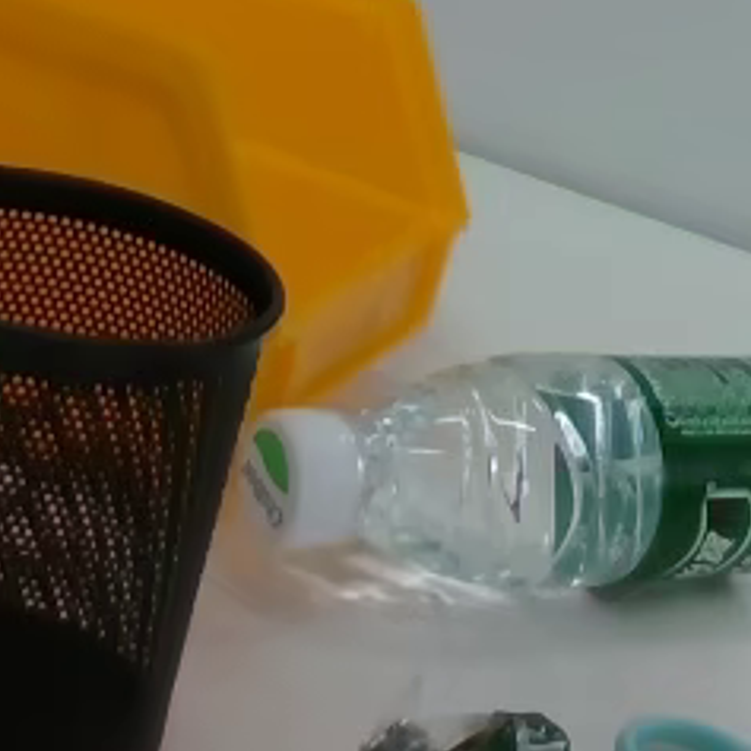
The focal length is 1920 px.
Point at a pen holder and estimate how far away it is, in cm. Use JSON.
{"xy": [30, 359], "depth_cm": 31.5}
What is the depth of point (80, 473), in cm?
32.9
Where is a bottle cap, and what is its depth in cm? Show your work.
Location: (302, 461)
Opposite edges: (302, 410), (302, 546)
Apparent size = 546 - 410 = 136 px
True size ~ 3.1 cm
Distance from the camera = focal length * true size / apparent size = 1920 * 3.1 / 136 = 43.8 cm
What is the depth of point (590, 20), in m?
0.87
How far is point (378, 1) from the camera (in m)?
0.57
